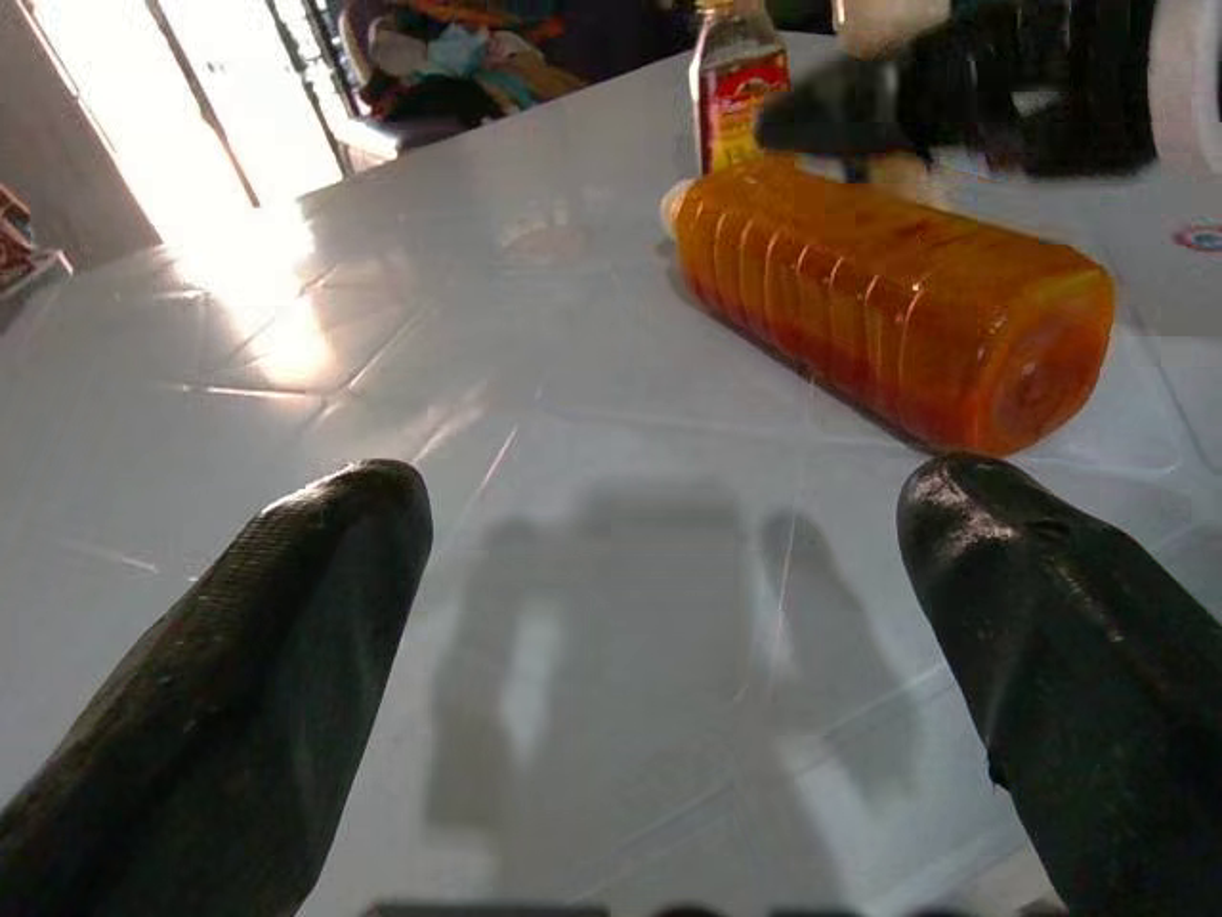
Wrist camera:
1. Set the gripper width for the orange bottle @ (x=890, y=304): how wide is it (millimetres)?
70 millimetres
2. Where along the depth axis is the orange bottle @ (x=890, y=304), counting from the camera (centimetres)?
23.2 centimetres
